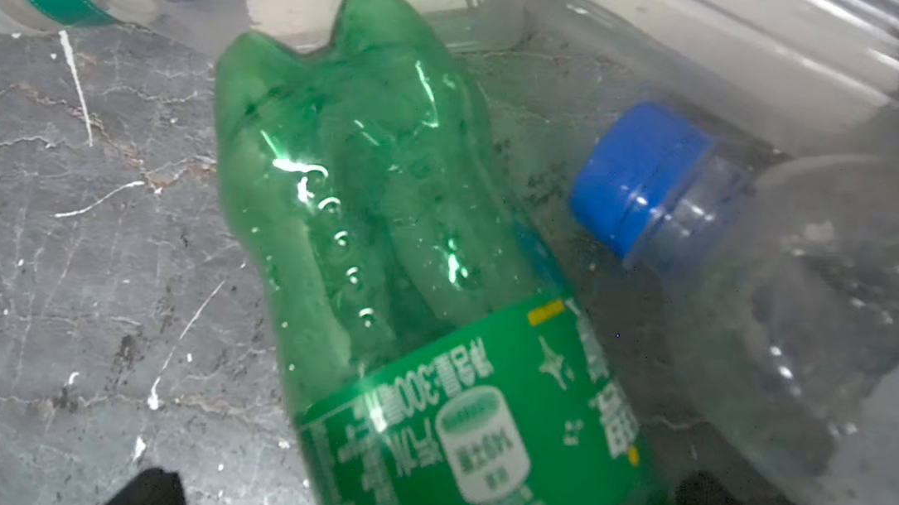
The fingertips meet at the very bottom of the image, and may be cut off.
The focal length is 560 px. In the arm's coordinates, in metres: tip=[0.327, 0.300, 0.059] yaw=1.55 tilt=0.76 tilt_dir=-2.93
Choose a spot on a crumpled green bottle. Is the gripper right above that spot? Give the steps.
Crumpled green bottle: pixel (442, 370)
Where the gripper would land: (420, 496)
Error right in the picture: about 0.007 m
Error up in the picture: about 0.019 m
Picture right, in the arm's axes = (cos(yaw), sin(yaw)) = (cos(1.55), sin(1.55)) = (0.021, 1.000)
Picture up, in the arm's axes = (-sin(yaw), cos(yaw)) = (-1.000, 0.021)
Move = error right * picture right + error up * picture up = 0.007 * (0.021, 1.000) + 0.019 * (-1.000, 0.021) = (-0.019, 0.007) m
New position = tip + move = (0.327, 0.300) + (-0.019, 0.007) = (0.308, 0.307) m
Distance to move = sqrt((-0.019)^2 + 0.007^2) = 0.02025 m
Lined up (within 0.02 m)? 0.02025 >= 0.02, so no
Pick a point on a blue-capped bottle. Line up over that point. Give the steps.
Blue-capped bottle: pixel (872, 353)
Where the gripper would land: (420, 496)
Error right in the picture: about 0.070 m
Error up in the picture: about 0.021 m
Picture right, in the arm's axes = (cos(yaw), sin(yaw)) = (cos(1.55), sin(1.55)) = (0.021, 1.000)
Picture up, in the arm's axes = (-sin(yaw), cos(yaw)) = (-1.000, 0.021)
Move = error right * picture right + error up * picture up = 0.070 * (0.021, 1.000) + 0.021 * (-1.000, 0.021) = (-0.020, 0.070) m
New position = tip + move = (0.327, 0.300) + (-0.020, 0.070) = (0.307, 0.370) m
Distance to move = sqrt((-0.020)^2 + 0.070^2) = 0.073 m
Lined up before the move (within 0.02 m)? 0.073 >= 0.02, so no
